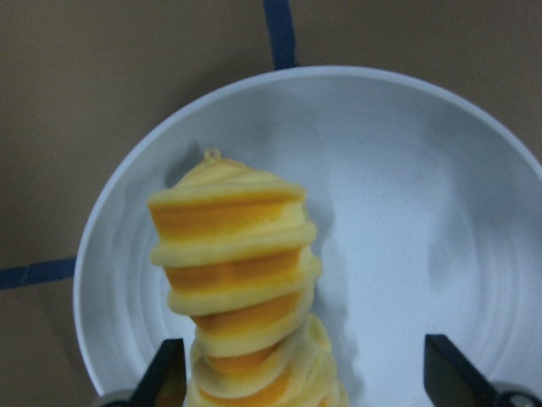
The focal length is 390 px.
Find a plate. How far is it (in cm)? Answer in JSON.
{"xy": [406, 213], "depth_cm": 16.9}
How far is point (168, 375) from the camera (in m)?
0.123
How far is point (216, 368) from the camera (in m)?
0.133
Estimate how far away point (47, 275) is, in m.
0.183
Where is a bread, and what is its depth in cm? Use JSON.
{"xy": [238, 280], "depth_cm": 12.6}
